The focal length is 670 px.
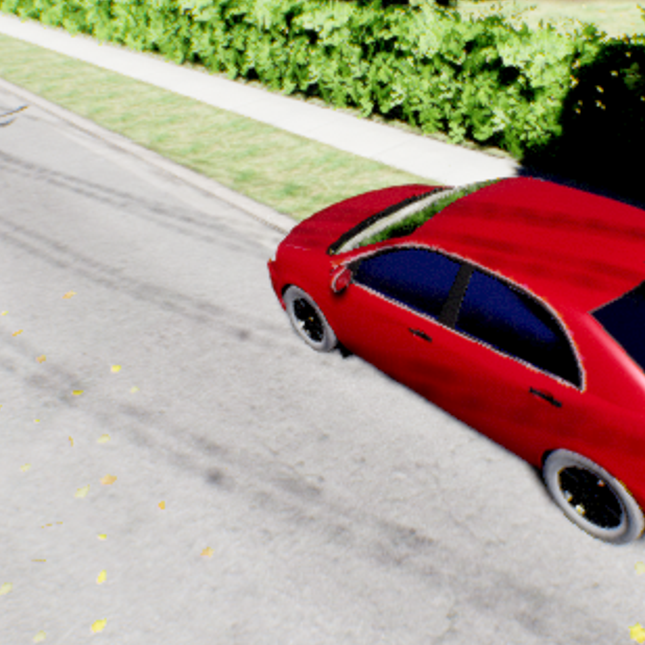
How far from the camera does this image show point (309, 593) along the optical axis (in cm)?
456

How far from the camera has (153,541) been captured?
511 cm

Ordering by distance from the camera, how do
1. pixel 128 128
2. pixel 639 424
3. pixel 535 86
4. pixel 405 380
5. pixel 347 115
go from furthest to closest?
pixel 128 128 > pixel 347 115 > pixel 535 86 > pixel 405 380 > pixel 639 424

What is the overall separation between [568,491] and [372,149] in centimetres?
694

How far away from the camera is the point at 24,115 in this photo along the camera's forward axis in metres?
14.3

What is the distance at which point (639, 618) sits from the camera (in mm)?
4031

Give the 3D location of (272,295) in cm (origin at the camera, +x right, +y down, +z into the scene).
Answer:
(-51, -33, 745)

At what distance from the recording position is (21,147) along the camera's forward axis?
12614 mm

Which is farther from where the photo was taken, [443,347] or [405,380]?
[405,380]

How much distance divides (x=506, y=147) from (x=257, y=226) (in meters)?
4.07

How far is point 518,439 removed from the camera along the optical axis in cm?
464

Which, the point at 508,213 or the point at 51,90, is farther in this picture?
the point at 51,90

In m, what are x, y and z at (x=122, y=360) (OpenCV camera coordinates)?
(-1.90, 0.32, 6.90)

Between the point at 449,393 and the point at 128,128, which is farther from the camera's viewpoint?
the point at 128,128

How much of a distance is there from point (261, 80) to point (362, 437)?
32.8 feet

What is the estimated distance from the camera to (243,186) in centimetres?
964

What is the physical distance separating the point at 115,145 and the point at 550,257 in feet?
31.7

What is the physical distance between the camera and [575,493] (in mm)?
4461

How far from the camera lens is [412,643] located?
4.18m

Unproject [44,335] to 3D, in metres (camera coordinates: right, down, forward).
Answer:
(-2.84, 0.07, 7.45)

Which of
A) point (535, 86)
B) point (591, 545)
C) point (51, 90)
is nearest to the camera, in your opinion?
point (591, 545)

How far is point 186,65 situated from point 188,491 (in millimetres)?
12951

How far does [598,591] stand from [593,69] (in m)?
6.11
